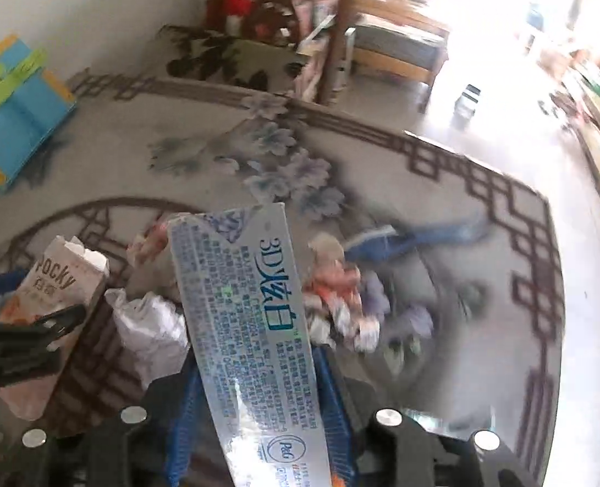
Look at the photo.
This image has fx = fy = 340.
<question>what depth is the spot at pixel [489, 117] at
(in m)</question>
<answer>Maybe 1.999 meters.</answer>
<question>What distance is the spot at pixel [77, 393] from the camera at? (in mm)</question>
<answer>It's about 226 millimeters away.</answer>
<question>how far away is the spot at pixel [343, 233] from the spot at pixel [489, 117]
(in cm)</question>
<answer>That's roughly 229.0 centimeters.</answer>
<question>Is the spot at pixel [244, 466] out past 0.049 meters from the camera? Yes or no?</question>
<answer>Yes</answer>
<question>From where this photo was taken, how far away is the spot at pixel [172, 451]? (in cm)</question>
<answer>The camera is 6.7 centimeters from the spot at pixel [172, 451].</answer>
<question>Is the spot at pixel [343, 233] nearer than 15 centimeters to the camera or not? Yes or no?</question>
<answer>No</answer>
